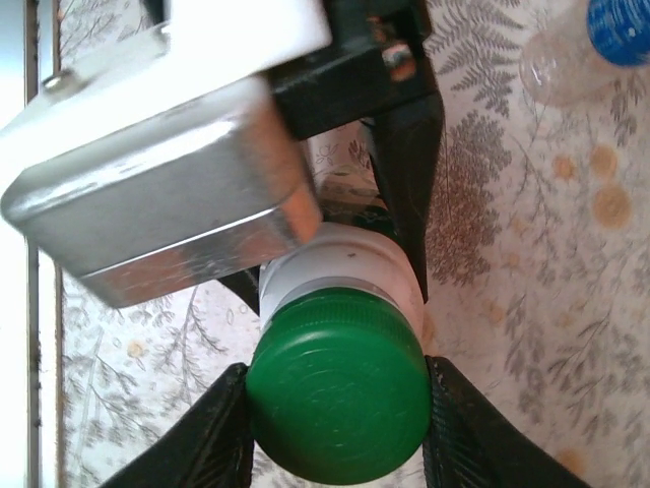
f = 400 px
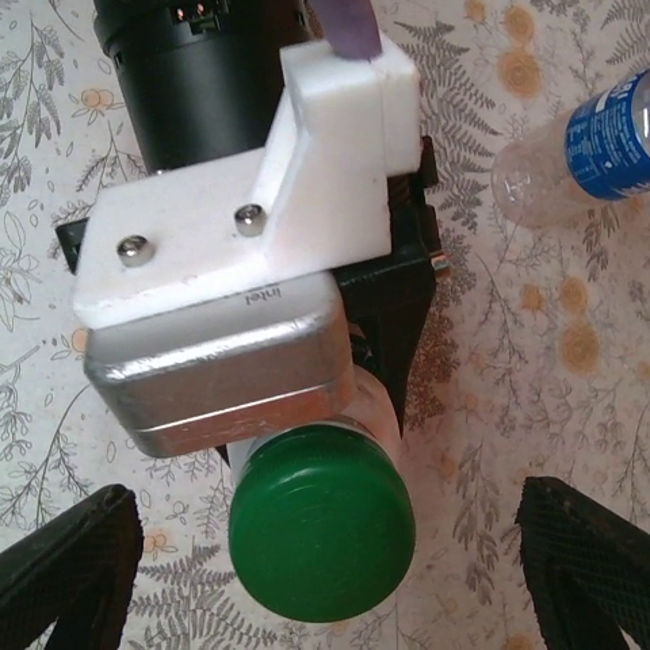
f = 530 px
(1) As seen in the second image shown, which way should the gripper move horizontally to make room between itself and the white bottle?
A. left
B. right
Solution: A.
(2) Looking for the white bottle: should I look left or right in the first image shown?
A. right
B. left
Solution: A.
